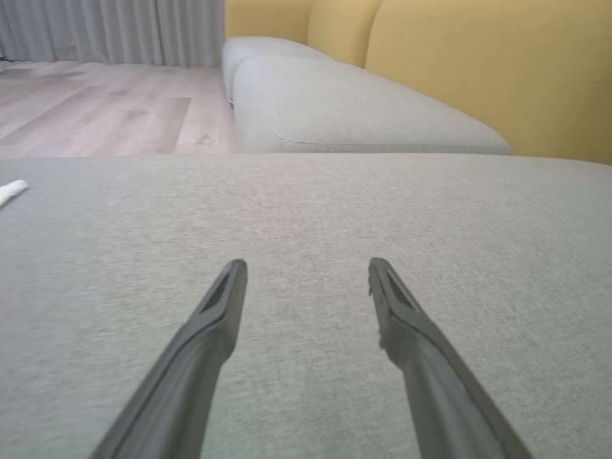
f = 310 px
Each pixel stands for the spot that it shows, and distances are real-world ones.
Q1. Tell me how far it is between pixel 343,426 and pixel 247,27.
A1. about 283.0 centimetres

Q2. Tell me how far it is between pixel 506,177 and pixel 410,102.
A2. about 48.8 centimetres

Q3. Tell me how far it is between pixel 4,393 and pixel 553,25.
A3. about 94.6 centimetres

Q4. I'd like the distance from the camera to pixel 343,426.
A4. about 12.3 centimetres

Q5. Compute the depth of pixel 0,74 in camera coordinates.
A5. about 228.5 centimetres

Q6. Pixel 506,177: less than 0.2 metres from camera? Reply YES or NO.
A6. NO

